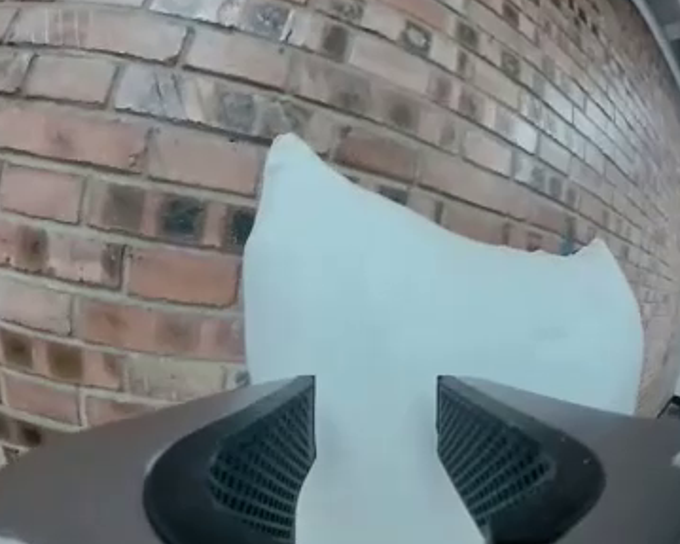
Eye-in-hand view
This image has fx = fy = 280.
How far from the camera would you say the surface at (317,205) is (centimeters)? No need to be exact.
roughly 21 cm
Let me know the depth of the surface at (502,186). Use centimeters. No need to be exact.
roughly 40 cm
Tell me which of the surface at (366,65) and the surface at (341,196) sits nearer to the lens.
the surface at (341,196)
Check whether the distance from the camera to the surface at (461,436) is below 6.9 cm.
no
